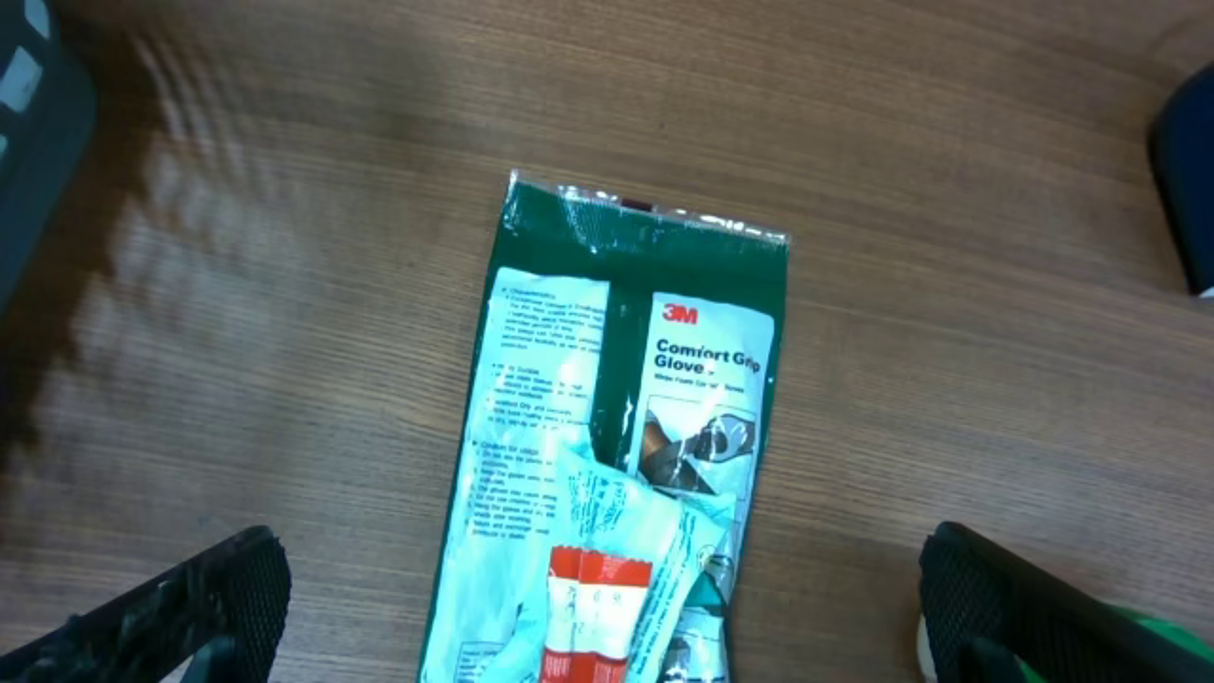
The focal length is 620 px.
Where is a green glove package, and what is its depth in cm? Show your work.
Position in the image: (621, 391)
Endpoints: (465, 426), (753, 475)
Apparent size = √((753 − 465)² + (475 − 426)²) = 292 px
Actual size ≈ 12.5 cm
Distance = focal length × actual size / apparent size = 620 × 12.5 / 292 = 26.5 cm
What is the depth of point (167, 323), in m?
0.259
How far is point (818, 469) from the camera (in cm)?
28.9
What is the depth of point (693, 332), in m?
0.275
